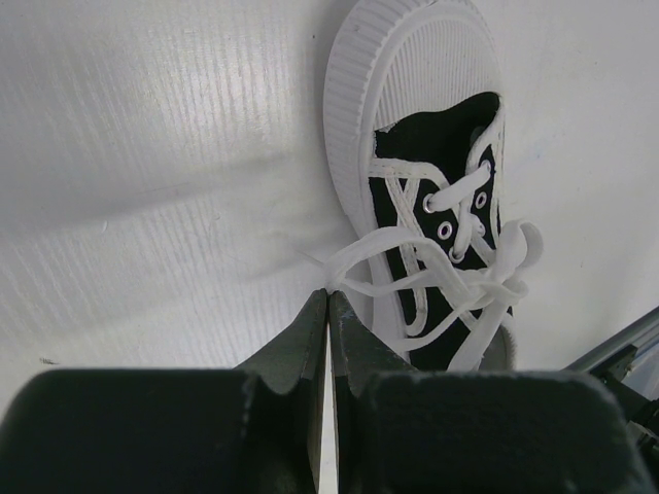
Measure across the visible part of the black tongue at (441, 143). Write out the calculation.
True size: about 3.4 cm
Edges: (432, 112), (454, 181)
Apparent size = sqrt((454 - 432)^2 + (181 - 112)^2) = 72 px
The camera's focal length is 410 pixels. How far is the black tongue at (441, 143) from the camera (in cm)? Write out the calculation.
Depth = focal length * true size / apparent size = 410 * 3.4 / 72 = 19.4 cm
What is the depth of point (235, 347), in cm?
22.1
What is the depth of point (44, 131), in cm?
13.8
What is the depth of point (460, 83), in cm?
17.4
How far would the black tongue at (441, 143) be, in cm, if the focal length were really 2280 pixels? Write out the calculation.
Depth = focal length * true size / apparent size = 2280 * 3.4 / 72 = 107.7 cm
